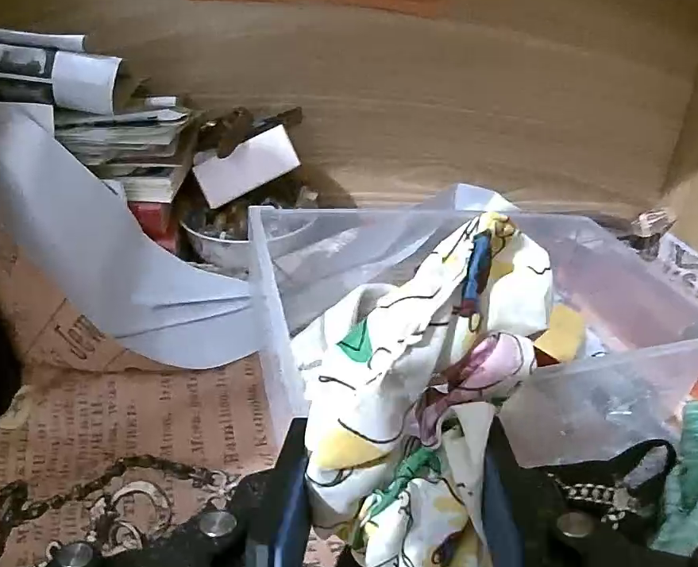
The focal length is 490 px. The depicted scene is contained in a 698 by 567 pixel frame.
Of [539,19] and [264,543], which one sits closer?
[264,543]

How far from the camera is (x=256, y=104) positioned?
0.379m

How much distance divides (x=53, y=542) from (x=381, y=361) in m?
0.180

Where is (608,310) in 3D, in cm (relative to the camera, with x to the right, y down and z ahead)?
(19.4, 1.8, 32.8)

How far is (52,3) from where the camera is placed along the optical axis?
11.42 inches

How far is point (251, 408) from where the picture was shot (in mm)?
250

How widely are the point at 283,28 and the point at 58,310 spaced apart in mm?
269

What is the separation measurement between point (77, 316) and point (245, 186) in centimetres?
15.9

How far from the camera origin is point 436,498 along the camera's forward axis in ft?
0.327

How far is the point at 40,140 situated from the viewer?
229 mm

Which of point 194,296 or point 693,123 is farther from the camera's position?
point 693,123

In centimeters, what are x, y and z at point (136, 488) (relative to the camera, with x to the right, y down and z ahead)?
(-10.1, 9.3, 19.6)

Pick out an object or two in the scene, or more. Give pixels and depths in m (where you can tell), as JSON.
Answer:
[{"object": "white patterned cloth", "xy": [430, 368], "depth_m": 0.096}, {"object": "metal chain", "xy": [10, 512]}, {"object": "clear plastic box", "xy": [628, 343]}]

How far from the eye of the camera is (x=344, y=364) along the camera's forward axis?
0.318 feet

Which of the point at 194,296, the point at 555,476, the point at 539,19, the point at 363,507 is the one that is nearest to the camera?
the point at 363,507

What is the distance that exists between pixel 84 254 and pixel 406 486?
0.774 feet

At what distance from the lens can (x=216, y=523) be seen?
0.252 ft

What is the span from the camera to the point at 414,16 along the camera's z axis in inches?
14.11
